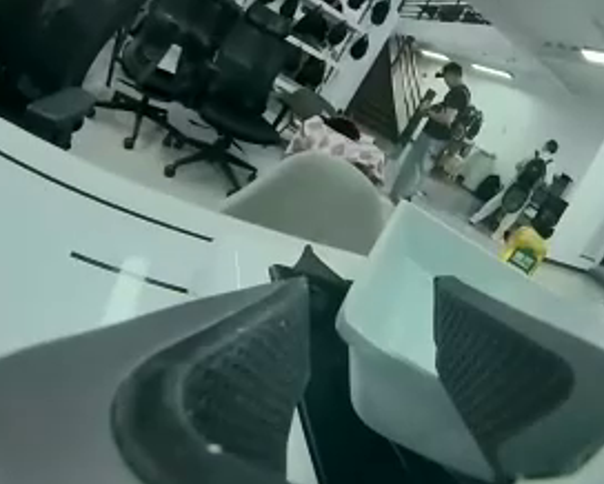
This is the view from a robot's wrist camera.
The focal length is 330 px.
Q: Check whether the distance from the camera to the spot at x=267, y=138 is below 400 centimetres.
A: yes
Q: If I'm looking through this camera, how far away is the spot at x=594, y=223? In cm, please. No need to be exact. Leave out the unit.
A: 392
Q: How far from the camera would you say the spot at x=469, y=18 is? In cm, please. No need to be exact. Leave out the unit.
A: 359
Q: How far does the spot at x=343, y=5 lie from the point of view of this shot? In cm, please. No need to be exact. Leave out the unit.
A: 245
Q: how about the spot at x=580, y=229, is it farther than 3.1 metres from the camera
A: yes
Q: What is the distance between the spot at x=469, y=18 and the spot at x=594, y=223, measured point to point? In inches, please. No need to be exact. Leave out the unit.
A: 143
